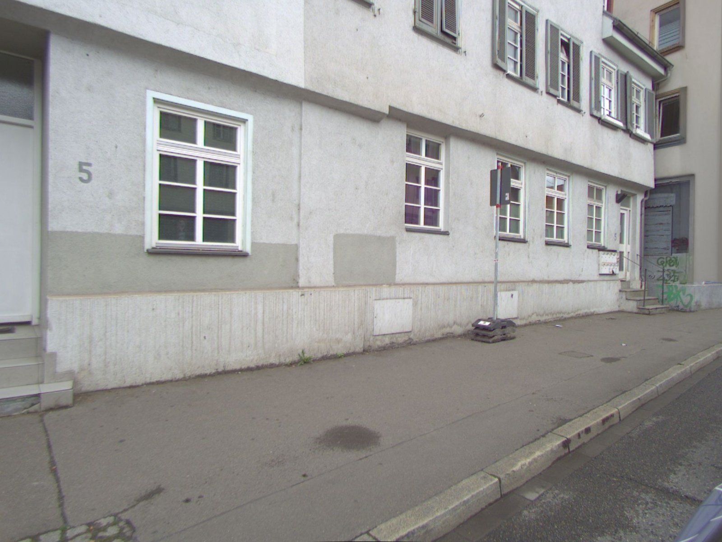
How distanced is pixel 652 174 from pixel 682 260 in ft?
8.78

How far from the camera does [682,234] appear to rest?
13314 millimetres

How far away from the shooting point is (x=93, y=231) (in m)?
4.61

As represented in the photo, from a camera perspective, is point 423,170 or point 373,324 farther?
point 423,170

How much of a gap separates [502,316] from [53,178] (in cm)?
677

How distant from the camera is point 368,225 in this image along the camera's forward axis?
6795 millimetres

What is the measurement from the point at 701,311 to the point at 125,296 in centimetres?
1428

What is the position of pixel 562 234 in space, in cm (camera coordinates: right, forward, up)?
(489, 1075, 85)

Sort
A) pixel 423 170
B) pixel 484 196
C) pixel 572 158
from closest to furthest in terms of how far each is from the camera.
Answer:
1. pixel 423 170
2. pixel 484 196
3. pixel 572 158

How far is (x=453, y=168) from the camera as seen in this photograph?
313 inches

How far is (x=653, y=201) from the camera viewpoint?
1404 cm

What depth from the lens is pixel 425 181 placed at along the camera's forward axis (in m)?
7.81

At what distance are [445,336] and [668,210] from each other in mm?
10494

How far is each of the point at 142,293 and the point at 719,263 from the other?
53.9 feet

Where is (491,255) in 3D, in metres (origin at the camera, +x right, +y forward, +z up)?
(2.56, 8.75, 0.29)

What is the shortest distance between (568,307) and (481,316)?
134 inches

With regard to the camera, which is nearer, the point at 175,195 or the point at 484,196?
the point at 175,195

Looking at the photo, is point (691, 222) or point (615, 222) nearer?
point (615, 222)

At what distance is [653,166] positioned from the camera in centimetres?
1318

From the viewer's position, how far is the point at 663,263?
13859 mm

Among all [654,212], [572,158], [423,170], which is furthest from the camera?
[654,212]

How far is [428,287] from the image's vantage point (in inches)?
295

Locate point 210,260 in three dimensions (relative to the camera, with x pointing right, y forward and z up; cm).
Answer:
(-179, 534, 12)
